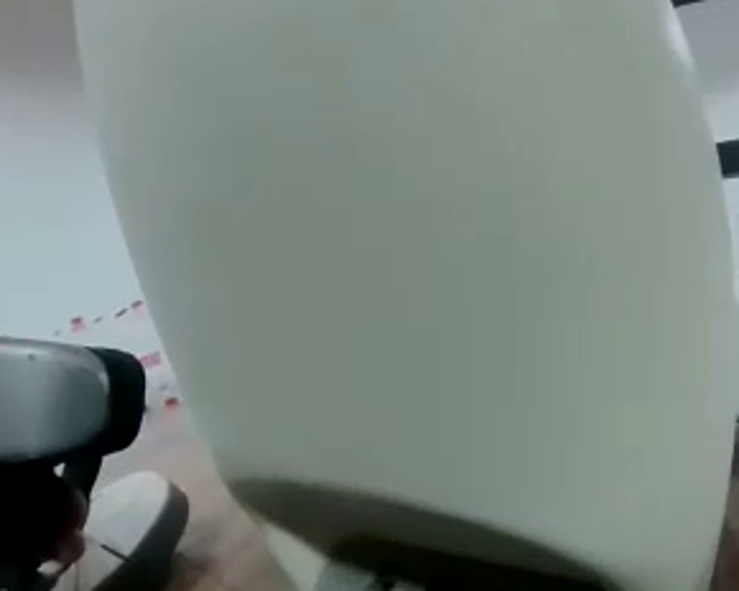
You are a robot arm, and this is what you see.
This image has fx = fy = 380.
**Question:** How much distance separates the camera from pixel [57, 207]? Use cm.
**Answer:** About 176.0 centimetres.

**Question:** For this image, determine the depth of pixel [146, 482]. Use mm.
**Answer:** Roughly 318 millimetres.

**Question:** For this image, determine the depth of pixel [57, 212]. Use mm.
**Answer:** The camera is 1757 millimetres from pixel [57, 212].

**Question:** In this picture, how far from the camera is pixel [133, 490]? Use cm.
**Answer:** Somewhere near 30.1 centimetres.

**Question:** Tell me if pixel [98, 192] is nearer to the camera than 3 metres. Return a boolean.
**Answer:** True

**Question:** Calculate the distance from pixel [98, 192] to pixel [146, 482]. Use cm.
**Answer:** That's roughly 216.6 centimetres.

